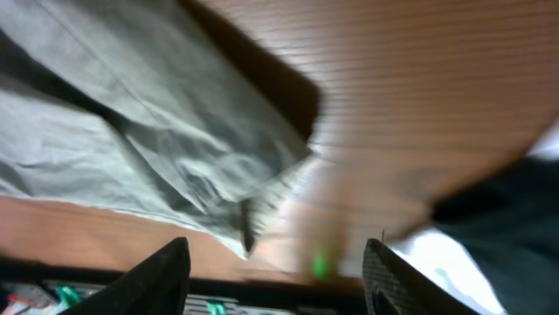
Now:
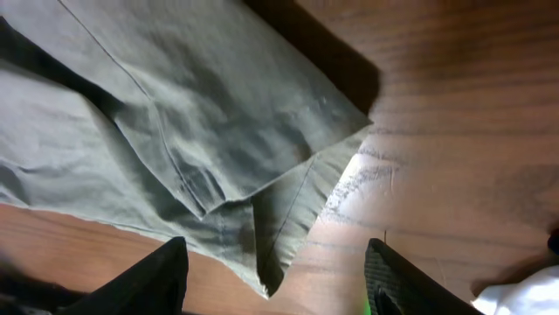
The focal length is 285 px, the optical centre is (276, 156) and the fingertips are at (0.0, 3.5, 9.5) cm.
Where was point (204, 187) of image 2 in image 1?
[205, 190]
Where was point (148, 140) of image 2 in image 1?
[156, 156]
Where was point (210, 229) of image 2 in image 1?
[209, 216]
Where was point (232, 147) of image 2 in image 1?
[227, 168]
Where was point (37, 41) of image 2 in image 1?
[58, 72]
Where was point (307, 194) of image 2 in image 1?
[275, 184]
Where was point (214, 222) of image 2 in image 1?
[211, 211]
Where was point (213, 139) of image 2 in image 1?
[213, 161]
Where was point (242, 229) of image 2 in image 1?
[232, 215]
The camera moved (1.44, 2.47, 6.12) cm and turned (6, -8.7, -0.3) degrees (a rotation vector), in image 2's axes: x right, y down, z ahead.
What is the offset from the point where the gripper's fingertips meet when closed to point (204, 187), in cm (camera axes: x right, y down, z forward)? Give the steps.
Match in image 1: (205, 190)
Lens distortion: small
Without the rotation = (205, 190) rotated by (-6, 8.7, 0.3) degrees = (249, 219)
Disparity in x = 249 - 204 = 45 px
Pixels from centre = 249 - 276 = -27 px
Depth = (focal length · move right - pixels from centre · move ahead) / disparity = (285 · 1.44 - (-27) · 6.12) / 45 = (410.4 - (-165.24)) / 45 = 575.64 / 45 = 12.8 cm
Right of the camera = (x - centre x) · depth / focal length = (204 - 276) · 12.8 / 285 = -3.2 cm
Down from the camera = (y - centre y) · depth / focal length = (187 - 156) · 12.8 / 285 = 1.4 cm
From the fingertips = (right, down, depth) - fingertips = (-3.2, 1.4, 12.8) - (0.0, 3.5, 9.5) = (-3.2, -2.1, 3.3) cm
Would the fingertips close on that exact spot? no
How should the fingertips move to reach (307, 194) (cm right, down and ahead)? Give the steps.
Match in image 1: (275, 184)
Lens distortion: small
Without the rotation = (275, 184) rotated by (-6, 8.7, 0.3) degrees = (319, 215)
Disparity in y = 215 - 194 = 21 px
Pixels from centre = 215 - 156 = 59 px
Depth = (focal length · move down - pixels from centre · move ahead) / disparity = (285 · 2.47 - 59 · 6.12) / 21 = (703.95 - 361.08) / 21 = 342.87 / 21 = 16.3 cm
Right of the camera = (x - centre x) · depth / focal length = (307 - 276) · 16.3 / 285 = 1.8 cm
Down from the camera = (y - centre y) · depth / focal length = (194 - 156) · 16.3 / 285 = 2.2 cm
From the fingertips = (right, down, depth) - fingertips = (1.8, 2.2, 16.3) - (0.0, 3.5, 9.5) = (1.8, -1.3, 6.8) cm
Would the fingertips close on that exact spot? no
